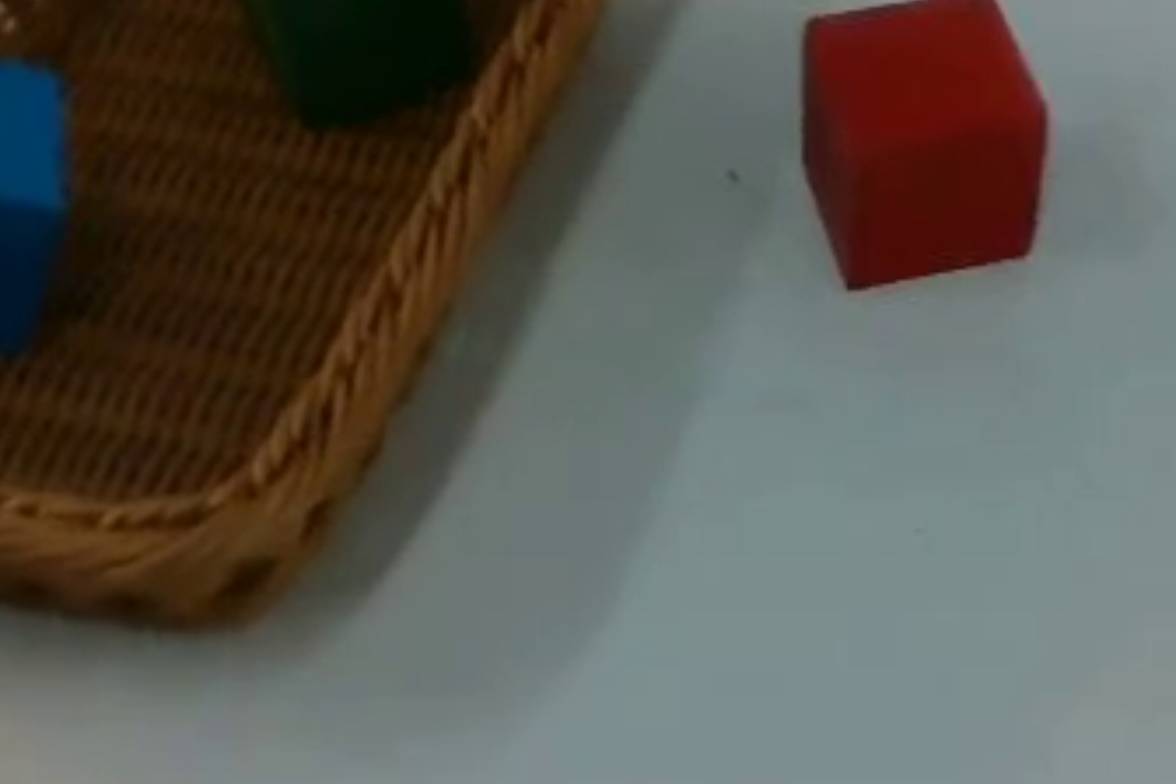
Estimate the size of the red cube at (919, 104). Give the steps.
Actual size: about 6.7 cm
Edge pixels: (902, 4), (948, 269)
Apparent size = sqrt((948 - 902)^2 + (269 - 4)^2) = 269 px
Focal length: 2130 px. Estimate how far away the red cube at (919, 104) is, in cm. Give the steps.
Distance = focal length * actual size / apparent size = 2130 * 6.7 / 269 = 53.1 cm
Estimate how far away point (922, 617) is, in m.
0.47
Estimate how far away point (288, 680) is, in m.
0.47
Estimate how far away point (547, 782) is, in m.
0.45
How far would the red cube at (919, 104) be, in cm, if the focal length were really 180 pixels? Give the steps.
Distance = focal length * actual size / apparent size = 180 * 6.7 / 269 = 4.5 cm
